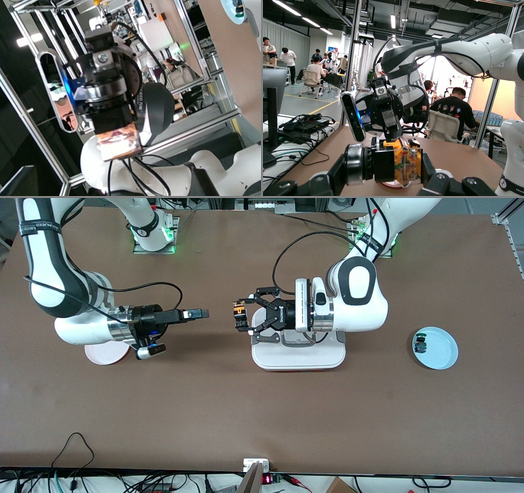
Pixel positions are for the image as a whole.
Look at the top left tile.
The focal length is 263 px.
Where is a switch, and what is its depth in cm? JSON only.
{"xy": [118, 144], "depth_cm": 21.6}
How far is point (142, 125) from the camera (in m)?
0.499
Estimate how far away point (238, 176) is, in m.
0.847
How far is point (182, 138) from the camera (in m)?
1.550
